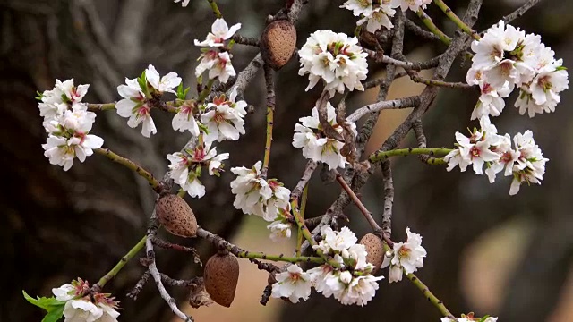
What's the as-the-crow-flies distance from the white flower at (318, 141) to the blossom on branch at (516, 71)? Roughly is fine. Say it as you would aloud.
fourteen centimetres
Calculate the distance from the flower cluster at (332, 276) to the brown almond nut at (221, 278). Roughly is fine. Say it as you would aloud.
ten centimetres
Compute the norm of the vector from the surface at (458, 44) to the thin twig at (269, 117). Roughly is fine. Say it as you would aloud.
eighteen centimetres
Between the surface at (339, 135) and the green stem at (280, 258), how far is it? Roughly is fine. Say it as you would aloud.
nine centimetres
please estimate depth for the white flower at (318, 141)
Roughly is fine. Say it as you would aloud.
seventy-nine centimetres
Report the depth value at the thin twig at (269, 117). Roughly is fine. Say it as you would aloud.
eighty-five centimetres
